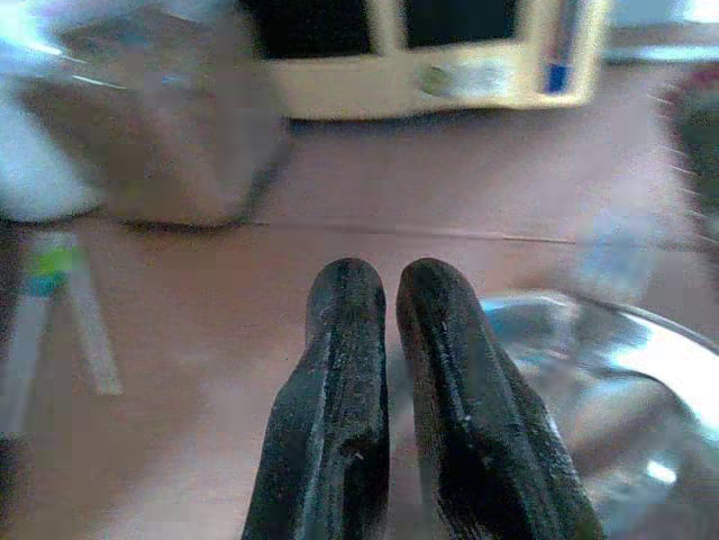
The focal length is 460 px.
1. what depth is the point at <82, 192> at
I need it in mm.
314
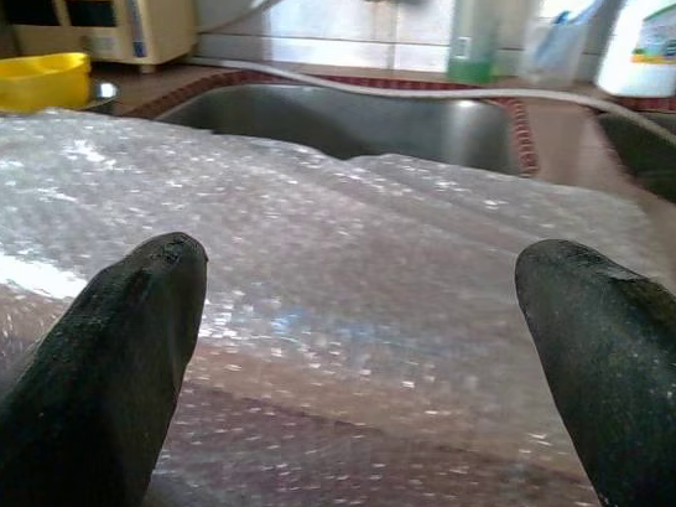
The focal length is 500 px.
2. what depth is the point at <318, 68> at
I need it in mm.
721
